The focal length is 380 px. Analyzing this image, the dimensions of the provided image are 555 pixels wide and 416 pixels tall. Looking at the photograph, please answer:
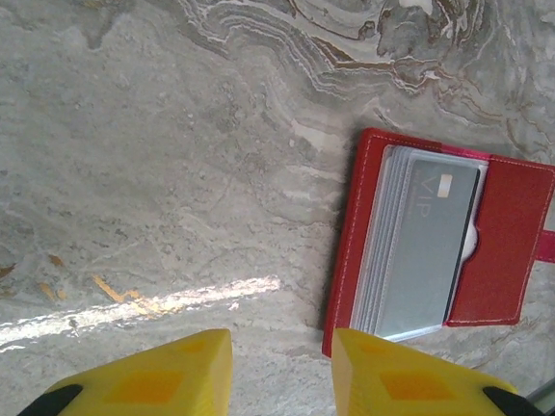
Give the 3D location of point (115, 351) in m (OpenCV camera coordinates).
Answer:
(-0.055, 0.048, 0.126)

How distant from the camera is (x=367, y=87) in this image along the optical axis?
159 millimetres

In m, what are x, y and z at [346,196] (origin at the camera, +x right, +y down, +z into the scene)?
(0.030, -0.005, 0.167)

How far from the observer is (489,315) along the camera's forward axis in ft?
0.757

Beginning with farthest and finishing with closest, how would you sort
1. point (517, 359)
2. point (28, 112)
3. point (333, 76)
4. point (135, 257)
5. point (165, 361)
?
point (517, 359) > point (333, 76) > point (135, 257) > point (28, 112) > point (165, 361)

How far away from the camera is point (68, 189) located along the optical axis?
10.8 cm

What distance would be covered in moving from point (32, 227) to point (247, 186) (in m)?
0.069

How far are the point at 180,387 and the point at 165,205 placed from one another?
71 millimetres

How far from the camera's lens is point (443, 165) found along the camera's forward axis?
17.7cm

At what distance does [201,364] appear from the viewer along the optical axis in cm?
7.1

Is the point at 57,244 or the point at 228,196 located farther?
the point at 228,196

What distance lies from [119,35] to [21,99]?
3.2cm

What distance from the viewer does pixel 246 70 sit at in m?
0.129

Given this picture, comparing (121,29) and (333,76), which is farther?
(333,76)

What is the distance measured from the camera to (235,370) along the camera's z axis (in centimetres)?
15.6

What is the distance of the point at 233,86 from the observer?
128 millimetres

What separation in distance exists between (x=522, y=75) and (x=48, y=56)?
24.2 centimetres

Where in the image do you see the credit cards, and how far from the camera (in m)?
(424,247), 0.185 m
